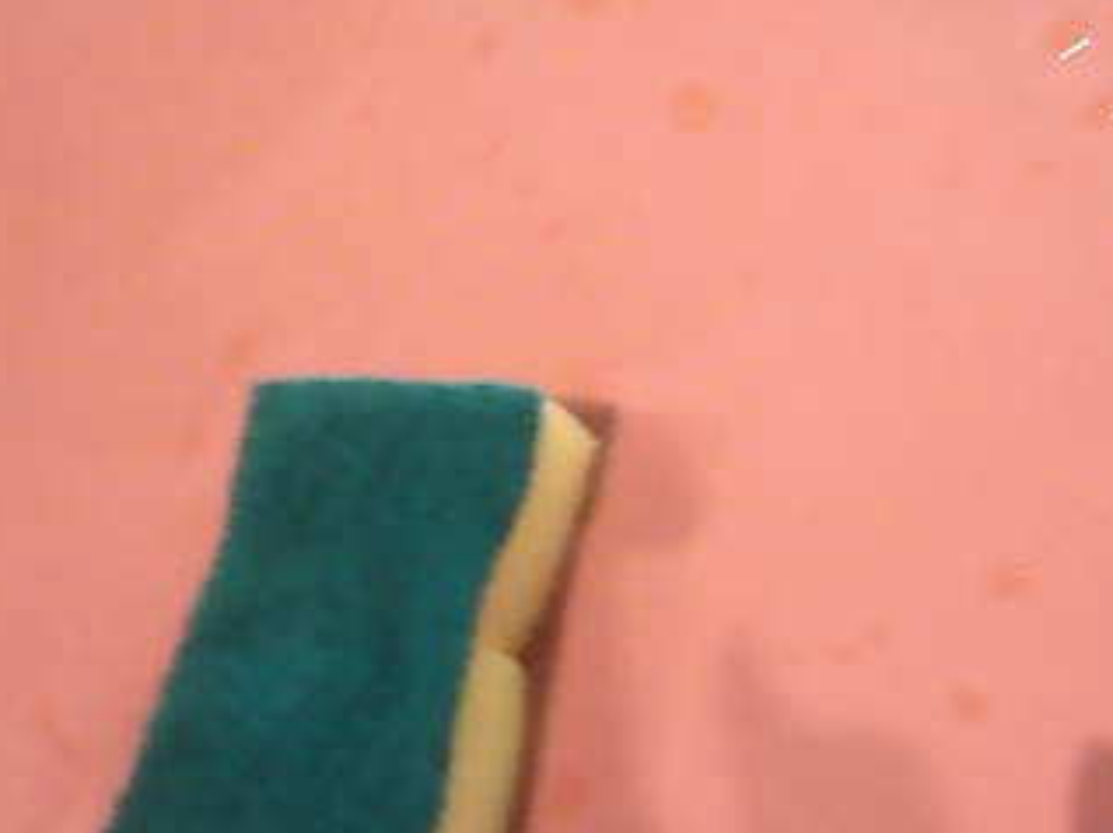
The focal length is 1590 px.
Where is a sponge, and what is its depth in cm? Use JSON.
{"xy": [341, 663], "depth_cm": 30.0}
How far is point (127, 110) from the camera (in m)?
0.440
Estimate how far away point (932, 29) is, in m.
0.356
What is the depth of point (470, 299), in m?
0.365
